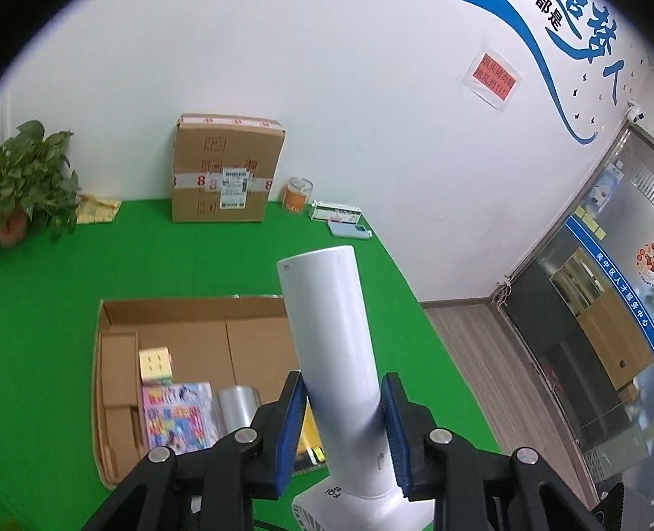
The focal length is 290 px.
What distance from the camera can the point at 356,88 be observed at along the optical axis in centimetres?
79.1

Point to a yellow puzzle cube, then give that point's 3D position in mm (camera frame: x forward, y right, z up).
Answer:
[155,365], at (421, -297, -160)

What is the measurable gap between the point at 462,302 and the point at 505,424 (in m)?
1.01

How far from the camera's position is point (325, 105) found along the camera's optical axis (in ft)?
2.65

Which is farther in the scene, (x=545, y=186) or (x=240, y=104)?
(x=545, y=186)

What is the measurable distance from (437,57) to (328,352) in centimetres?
104.3

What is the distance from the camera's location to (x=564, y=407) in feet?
5.18

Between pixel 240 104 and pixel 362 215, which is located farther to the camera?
pixel 362 215

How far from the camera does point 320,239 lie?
3.067ft

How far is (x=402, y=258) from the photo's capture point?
148.1 centimetres

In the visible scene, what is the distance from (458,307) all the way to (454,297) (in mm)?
167

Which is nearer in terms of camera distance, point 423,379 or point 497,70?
point 423,379

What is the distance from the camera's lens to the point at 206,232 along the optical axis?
793 millimetres

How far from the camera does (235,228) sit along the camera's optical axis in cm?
84.1

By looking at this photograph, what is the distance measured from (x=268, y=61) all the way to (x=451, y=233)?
121.2 cm

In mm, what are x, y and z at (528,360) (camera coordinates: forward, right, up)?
(1906, 1658, -733)

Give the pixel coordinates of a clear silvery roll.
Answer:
[239,404]

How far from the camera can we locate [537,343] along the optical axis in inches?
74.90

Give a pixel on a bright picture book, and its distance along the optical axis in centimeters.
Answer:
(179, 416), 39.2 centimeters

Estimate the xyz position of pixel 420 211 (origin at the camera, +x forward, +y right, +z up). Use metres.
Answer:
(1.268, 0.415, 0.252)
